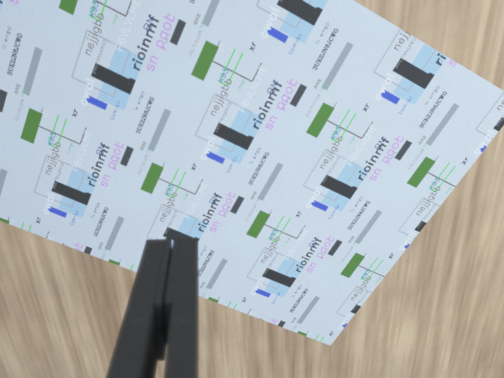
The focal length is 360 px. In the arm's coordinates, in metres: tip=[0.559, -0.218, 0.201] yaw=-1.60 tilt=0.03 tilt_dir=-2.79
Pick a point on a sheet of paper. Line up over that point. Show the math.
Sheet of paper: at (223, 141)
Going straight down, the gripper lands at: (183, 166)
Gap right in the picture ≈ 0.026 m
Gap up in the picture ≈ 0.015 m
Picture right, in the arm's axes = (cos(yaw), sin(yaw)) = (cos(-1.60), sin(-1.60)) = (-0.029, -1.000)
Picture up, in the arm's axes = (-sin(yaw), cos(yaw)) = (1.000, -0.029)
Move = gap right × picture right + gap up × picture up = 0.026 × (-0.029, -1.000) + 0.015 × (1.000, -0.029) = (0.014, -0.026) m
Target = tip + move = (0.559, -0.218) + (0.014, -0.026) = (0.573, -0.244) m
Distance to move = √(0.014² + (-0.026)²) = 0.030 m
Lined up before the move (within 0.02 m)? 0.030 ≥ 0.02, so no
